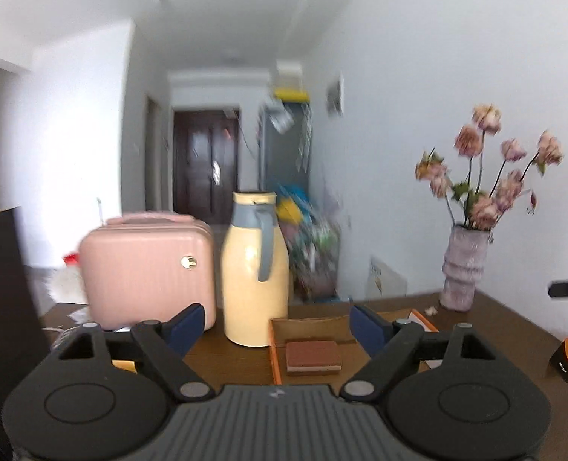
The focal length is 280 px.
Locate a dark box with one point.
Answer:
[5, 307]

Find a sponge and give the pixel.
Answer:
(313,357)

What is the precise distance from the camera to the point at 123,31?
197.5 cm

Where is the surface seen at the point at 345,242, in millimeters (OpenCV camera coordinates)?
(476, 93, 2166)

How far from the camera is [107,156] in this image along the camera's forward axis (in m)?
2.261

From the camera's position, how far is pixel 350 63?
1.886 m

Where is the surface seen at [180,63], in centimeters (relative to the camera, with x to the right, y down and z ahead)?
(-150.4, -246.6, 341.4)

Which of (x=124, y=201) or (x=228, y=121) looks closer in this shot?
(x=124, y=201)

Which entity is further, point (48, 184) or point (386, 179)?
point (48, 184)

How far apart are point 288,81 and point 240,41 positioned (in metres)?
0.888

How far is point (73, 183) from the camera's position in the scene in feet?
7.308

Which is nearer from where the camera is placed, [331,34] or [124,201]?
[331,34]

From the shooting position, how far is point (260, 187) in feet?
10.541

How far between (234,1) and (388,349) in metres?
2.850

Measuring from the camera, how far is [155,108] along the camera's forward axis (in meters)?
3.471

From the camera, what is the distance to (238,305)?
53.5cm

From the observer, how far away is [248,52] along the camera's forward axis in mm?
3190

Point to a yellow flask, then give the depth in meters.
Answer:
(255, 268), 0.507 meters

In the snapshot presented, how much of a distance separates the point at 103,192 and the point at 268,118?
1.910 meters

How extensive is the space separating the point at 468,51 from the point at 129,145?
297.1cm

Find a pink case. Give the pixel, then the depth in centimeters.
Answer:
(146, 270), 51.0 centimeters
